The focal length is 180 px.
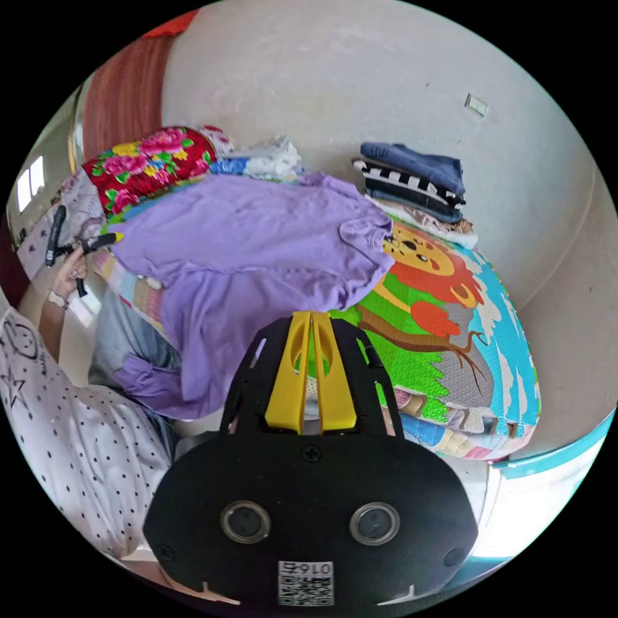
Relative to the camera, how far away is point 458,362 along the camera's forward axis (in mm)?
236

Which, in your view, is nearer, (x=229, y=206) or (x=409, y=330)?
(x=409, y=330)

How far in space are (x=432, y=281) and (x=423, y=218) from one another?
393mm

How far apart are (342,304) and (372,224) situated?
0.337 metres

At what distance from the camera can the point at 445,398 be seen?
0.201 metres

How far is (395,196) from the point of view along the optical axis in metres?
0.583

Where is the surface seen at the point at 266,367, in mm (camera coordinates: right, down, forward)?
(-20, 24, 78)

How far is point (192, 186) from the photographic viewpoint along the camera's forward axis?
0.595 metres

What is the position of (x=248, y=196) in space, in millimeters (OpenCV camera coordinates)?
(-210, -394, 515)

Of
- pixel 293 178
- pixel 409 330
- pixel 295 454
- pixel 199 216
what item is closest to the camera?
pixel 295 454

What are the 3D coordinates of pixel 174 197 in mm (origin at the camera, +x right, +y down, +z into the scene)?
(-544, -462, 511)

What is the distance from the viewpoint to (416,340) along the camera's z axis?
0.256 metres

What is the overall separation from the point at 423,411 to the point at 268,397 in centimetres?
23.1

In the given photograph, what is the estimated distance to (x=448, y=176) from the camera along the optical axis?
426mm

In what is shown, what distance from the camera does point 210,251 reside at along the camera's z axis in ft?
1.038

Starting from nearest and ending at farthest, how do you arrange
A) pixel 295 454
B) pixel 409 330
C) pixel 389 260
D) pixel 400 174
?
pixel 295 454
pixel 409 330
pixel 389 260
pixel 400 174

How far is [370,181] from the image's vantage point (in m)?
0.587

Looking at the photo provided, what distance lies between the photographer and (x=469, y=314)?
31.4cm

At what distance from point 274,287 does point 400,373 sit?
0.737 ft

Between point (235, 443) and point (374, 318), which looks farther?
point (374, 318)

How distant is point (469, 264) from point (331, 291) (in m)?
0.599

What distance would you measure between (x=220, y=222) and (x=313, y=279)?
295 mm

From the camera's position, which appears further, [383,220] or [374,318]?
[383,220]
